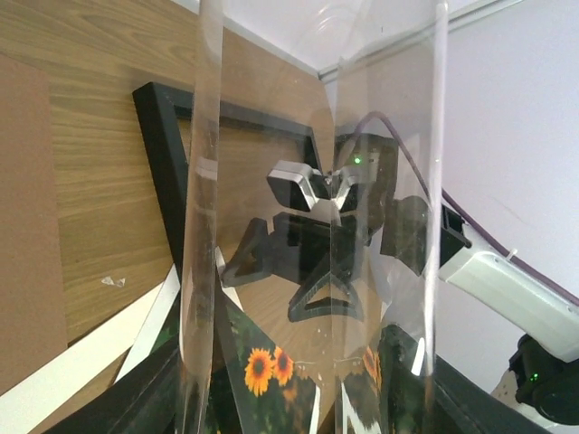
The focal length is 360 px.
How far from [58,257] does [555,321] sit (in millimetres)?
466

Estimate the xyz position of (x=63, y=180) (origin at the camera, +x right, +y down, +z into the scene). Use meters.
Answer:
(-0.148, -0.027, 0.231)

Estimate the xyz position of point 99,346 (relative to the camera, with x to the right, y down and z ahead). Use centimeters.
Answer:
(-12.2, 8.2, 22.8)

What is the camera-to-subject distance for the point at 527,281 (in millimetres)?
380

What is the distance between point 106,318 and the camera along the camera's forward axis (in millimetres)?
237

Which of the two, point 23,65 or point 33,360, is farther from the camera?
point 23,65

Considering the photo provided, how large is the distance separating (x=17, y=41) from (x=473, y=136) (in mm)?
769

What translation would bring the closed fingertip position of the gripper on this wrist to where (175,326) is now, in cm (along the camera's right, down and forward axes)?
(-9.2, 5.2, 19.1)

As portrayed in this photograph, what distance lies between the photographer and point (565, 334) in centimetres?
37.9

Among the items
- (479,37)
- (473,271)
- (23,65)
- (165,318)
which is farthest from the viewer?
(479,37)

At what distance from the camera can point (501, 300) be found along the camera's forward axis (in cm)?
38.6

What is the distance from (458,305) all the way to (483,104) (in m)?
0.446

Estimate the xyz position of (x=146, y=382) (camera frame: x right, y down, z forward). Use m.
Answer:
(-0.026, 0.030, 0.065)

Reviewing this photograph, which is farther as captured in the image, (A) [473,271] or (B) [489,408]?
(A) [473,271]

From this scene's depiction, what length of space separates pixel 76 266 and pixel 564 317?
1.512 ft

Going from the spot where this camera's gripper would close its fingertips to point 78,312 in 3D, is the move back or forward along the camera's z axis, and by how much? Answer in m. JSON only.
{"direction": "forward", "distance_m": 0.127}

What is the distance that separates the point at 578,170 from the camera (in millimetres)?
682

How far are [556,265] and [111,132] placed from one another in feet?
2.765

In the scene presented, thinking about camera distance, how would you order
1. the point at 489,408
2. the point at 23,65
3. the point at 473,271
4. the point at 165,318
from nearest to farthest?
the point at 489,408 → the point at 23,65 → the point at 165,318 → the point at 473,271

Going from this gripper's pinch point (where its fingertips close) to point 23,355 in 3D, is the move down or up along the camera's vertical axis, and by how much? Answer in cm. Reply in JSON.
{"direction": "down", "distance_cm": 3.9}

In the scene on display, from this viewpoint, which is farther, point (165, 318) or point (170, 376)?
point (165, 318)

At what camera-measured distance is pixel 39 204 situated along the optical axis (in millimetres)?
214

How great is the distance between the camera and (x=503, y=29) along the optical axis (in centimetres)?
68.9

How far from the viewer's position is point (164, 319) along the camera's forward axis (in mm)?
278

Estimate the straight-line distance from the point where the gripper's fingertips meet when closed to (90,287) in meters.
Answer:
0.189

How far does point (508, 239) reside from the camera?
0.752m

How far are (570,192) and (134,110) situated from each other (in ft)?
2.604
